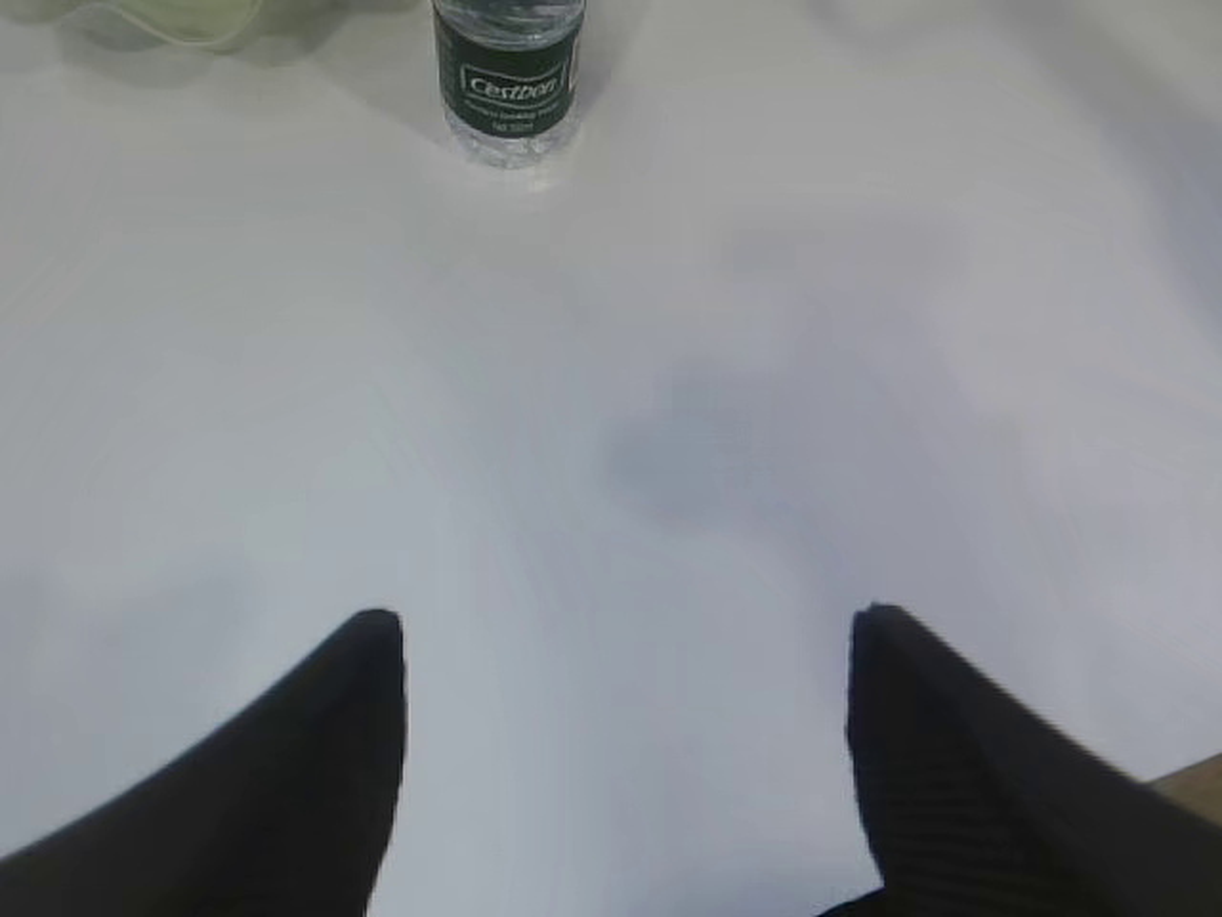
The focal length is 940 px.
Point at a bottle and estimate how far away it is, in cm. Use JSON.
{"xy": [506, 52], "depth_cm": 35.9}
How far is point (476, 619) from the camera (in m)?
0.36
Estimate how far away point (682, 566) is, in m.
0.38
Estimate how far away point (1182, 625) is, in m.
0.39
